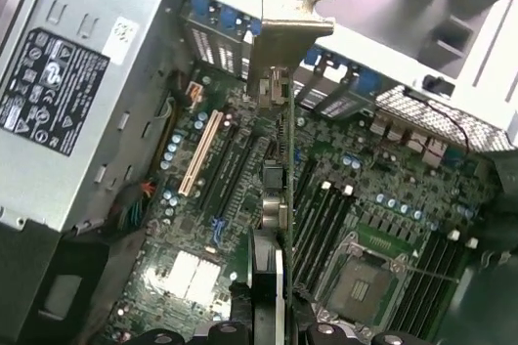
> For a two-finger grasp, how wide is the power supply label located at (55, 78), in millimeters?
50 millimeters.
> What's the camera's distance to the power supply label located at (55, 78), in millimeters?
226 millimeters.
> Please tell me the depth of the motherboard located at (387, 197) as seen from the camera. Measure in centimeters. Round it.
38 centimeters.
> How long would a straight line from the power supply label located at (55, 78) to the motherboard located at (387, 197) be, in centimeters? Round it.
30 centimeters.
